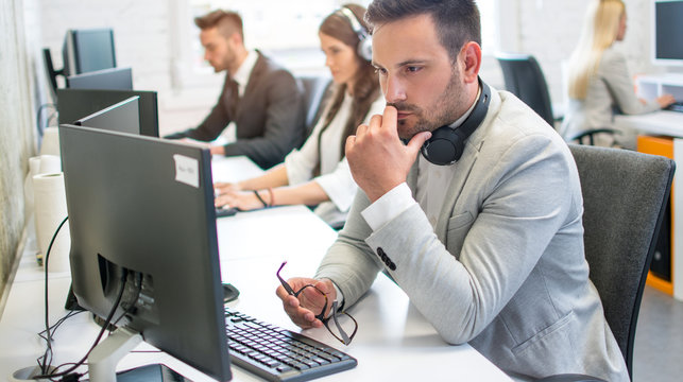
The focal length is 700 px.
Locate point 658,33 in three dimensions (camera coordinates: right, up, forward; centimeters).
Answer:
(173, 86, 385)

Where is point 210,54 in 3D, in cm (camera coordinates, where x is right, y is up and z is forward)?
(-67, 70, 361)

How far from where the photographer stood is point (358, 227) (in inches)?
55.6

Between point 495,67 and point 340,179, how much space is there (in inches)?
125

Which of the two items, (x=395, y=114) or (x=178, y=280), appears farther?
(x=395, y=114)

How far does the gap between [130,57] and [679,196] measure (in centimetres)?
330

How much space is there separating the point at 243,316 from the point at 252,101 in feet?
7.73

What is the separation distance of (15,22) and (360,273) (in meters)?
1.68

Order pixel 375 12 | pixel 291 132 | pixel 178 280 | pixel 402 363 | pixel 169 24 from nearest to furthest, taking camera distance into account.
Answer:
pixel 178 280, pixel 402 363, pixel 375 12, pixel 291 132, pixel 169 24

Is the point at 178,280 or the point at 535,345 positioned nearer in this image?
the point at 178,280

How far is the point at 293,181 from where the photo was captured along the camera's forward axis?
254 centimetres

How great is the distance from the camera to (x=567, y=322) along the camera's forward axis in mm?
1188

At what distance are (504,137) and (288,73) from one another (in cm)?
235

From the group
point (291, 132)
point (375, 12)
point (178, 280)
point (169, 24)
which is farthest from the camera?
point (169, 24)

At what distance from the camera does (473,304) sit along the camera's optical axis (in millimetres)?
1069

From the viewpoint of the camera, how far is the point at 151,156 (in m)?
0.82

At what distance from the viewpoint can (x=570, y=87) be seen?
3834 millimetres

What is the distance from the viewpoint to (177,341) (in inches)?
34.4

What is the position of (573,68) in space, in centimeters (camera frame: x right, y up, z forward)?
(127, 67, 386)

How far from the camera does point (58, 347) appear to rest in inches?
45.3

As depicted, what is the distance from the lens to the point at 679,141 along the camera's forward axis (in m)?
2.68

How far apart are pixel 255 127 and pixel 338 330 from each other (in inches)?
95.2

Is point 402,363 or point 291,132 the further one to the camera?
point 291,132
